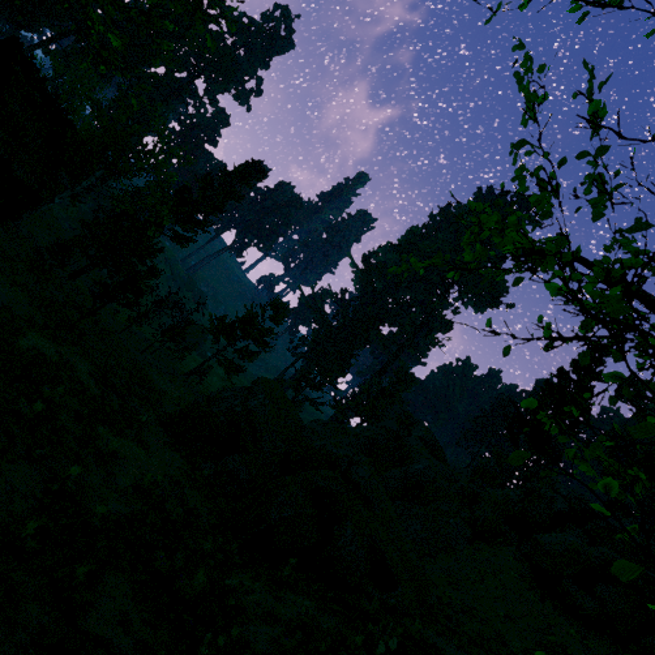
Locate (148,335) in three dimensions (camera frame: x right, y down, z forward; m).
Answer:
(-23.10, 0.75, 55.86)

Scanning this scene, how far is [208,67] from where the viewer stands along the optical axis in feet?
237

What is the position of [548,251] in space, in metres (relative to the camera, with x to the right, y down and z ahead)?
(1.57, -0.55, 2.84)

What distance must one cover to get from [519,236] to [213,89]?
3349 inches

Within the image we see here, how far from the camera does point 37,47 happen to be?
59.3 metres

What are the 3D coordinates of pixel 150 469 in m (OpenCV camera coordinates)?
(-5.63, 4.46, 14.21)

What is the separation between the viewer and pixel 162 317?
73.3 m

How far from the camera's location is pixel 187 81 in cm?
7293

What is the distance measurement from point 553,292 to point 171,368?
54063 millimetres

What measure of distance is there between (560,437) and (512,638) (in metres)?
14.3

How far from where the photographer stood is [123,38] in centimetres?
1778

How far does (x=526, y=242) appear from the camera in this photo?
3.09 metres

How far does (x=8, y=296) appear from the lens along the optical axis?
63.4 feet

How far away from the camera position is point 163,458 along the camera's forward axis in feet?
53.4

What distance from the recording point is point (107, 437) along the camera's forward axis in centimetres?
1346
